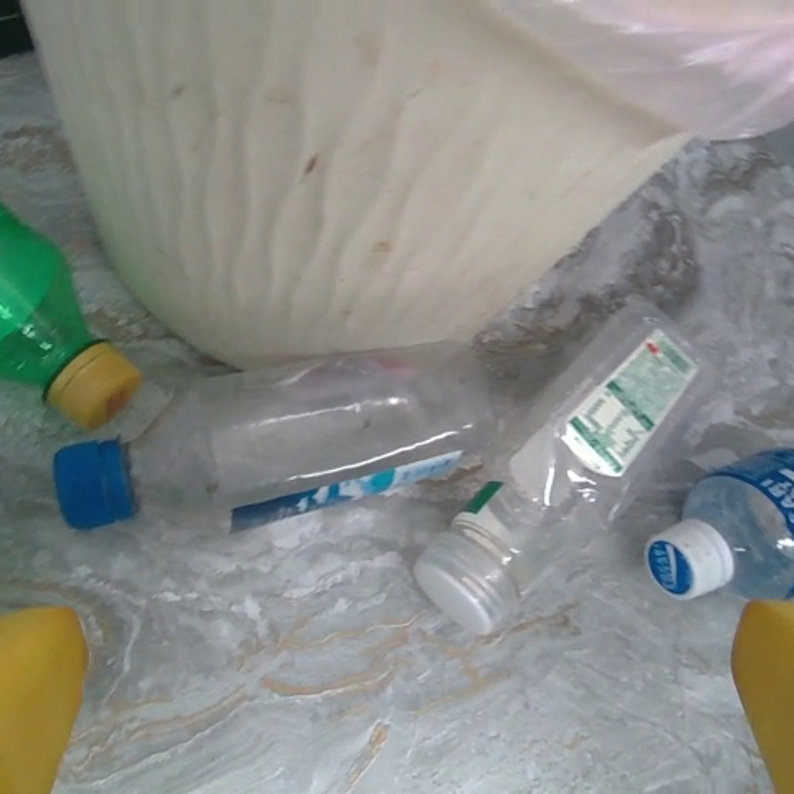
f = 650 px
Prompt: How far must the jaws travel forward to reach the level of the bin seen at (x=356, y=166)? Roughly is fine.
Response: Still 9 centimeters.

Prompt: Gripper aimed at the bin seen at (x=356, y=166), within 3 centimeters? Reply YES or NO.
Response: NO

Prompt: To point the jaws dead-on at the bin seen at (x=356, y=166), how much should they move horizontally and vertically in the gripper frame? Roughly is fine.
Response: Shift 1 centimeter to the left and 6 centimeters up.

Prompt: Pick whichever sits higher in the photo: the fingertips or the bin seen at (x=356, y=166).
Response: In the photo, the bin seen at (x=356, y=166) appears higher than the fingertips.

